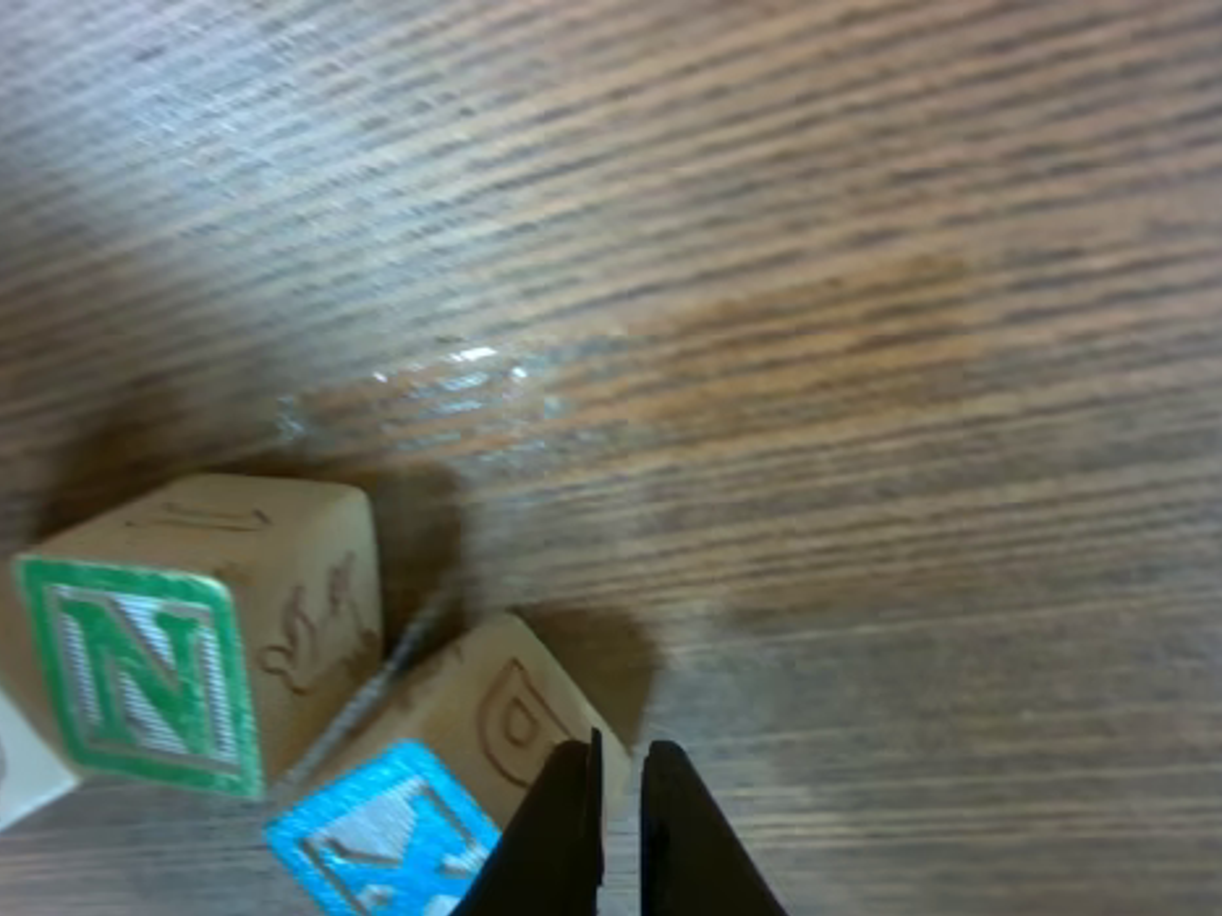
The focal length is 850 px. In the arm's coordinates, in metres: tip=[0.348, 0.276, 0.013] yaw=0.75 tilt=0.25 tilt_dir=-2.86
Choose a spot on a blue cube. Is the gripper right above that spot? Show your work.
Blue cube: pixel (391, 844)
Spot straight below the gripper: (658, 669)
Gap right in the picture ≈ -0.026 m
Gap up in the picture ≈ -0.010 m
Picture right, in the arm's axes = (cos(yaw), sin(yaw)) = (cos(0.75), sin(0.75)) = (0.732, 0.682)
Picture up, in the arm's axes = (-sin(yaw), cos(yaw)) = (-0.682, 0.732)
Move = gap right × picture right + gap up × picture up = -0.026 × (0.732, 0.682) + (-0.010) × (-0.682, 0.732) = (-0.012, -0.025) m
Target = tip + move = (0.348, 0.276) + (-0.012, -0.025) = (0.336, 0.251) m
Distance to move = √((-0.012)² + (-0.025)²) = 0.028 m
Lined up (within 0.02 m)? 0.028 ≥ 0.02, so no
